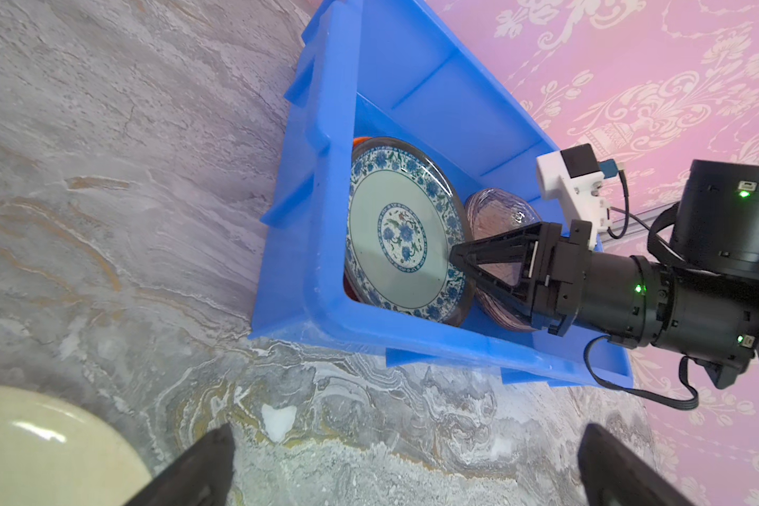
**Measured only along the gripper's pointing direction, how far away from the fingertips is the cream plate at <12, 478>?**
0.014 m

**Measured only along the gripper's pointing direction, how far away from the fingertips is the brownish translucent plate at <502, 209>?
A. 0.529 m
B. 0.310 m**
B. 0.310 m

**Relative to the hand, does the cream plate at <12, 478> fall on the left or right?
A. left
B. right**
A. left

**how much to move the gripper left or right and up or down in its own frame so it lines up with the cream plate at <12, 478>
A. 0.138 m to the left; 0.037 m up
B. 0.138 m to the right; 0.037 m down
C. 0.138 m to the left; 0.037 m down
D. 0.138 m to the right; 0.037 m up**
C. 0.138 m to the left; 0.037 m down

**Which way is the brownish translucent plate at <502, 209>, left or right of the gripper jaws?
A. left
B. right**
B. right

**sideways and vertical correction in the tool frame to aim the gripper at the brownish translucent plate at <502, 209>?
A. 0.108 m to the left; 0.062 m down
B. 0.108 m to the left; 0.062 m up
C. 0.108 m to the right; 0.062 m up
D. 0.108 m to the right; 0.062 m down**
D. 0.108 m to the right; 0.062 m down

